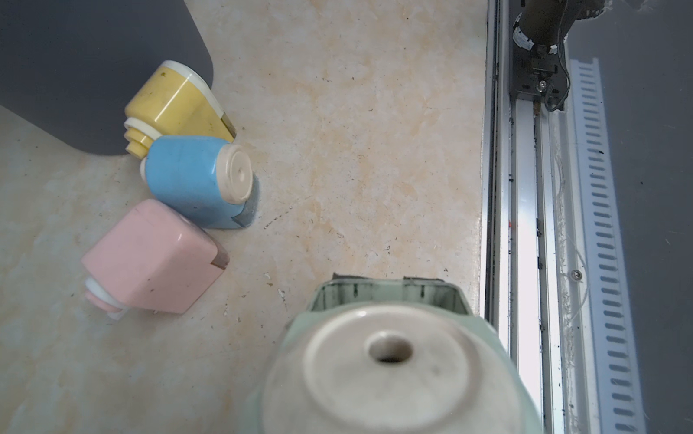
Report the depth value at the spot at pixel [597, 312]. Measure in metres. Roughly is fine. 0.25m.
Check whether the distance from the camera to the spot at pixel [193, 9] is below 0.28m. No.
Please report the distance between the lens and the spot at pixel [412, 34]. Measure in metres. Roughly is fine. 0.39m.
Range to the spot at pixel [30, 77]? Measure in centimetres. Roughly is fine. 25cm.
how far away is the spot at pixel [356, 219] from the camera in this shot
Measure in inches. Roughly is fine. 12in.
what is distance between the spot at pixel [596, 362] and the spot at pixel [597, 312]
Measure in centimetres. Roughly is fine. 4cm.
